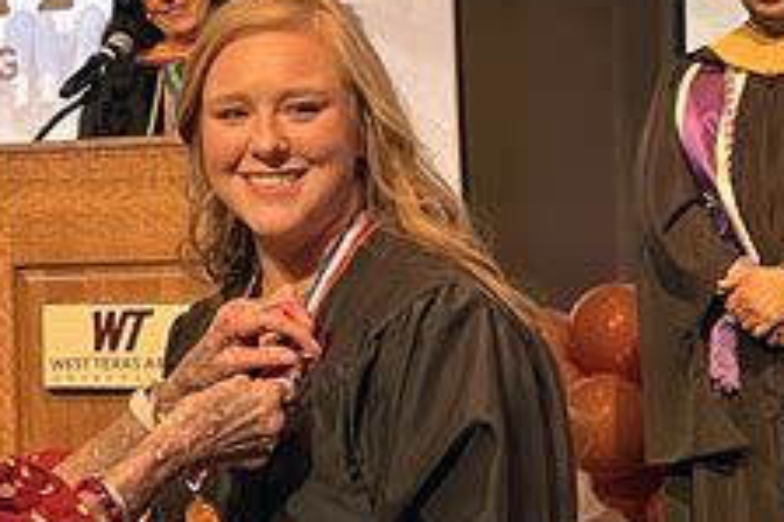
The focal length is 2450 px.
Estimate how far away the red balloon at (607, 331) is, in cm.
482.4
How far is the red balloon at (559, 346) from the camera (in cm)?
496.5
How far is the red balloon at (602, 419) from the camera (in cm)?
464.8
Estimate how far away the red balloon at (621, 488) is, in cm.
478.1
